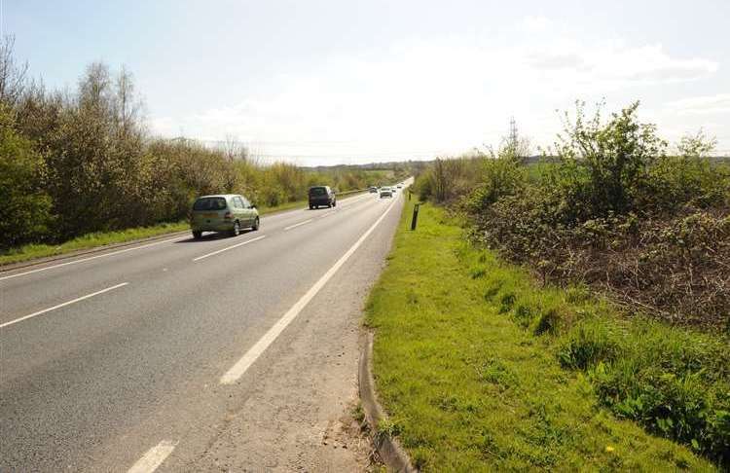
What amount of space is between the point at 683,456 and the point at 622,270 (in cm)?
430

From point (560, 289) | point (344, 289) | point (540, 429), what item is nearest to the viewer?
point (540, 429)

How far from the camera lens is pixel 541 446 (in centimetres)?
318

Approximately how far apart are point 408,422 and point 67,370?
3.95 m

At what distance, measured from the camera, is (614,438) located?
3.31 meters

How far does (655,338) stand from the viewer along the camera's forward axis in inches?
186

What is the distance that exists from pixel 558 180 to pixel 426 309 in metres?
6.02

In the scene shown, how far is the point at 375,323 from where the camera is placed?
20.2ft

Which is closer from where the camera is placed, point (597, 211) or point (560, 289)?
point (560, 289)

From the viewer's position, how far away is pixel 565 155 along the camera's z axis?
10250mm

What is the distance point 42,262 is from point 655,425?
611 inches

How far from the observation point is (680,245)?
21.8 ft

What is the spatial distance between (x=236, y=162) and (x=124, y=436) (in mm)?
41729

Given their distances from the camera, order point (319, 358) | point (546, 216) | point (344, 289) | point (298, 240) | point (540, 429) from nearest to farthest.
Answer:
point (540, 429) → point (319, 358) → point (344, 289) → point (546, 216) → point (298, 240)

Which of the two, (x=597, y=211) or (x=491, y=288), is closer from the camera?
(x=491, y=288)

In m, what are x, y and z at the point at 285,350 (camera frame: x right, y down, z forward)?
(-1.00, 1.43, 5.39)

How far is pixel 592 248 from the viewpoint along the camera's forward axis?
8164 millimetres

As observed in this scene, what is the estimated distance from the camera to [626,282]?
265 inches

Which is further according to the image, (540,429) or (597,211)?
(597,211)

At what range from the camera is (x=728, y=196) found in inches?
316

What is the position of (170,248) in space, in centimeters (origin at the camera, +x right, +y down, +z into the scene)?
(-685, 43, 1514)

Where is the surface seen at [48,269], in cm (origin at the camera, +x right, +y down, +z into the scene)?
(-874, 90, 1185)

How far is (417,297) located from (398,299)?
313 millimetres
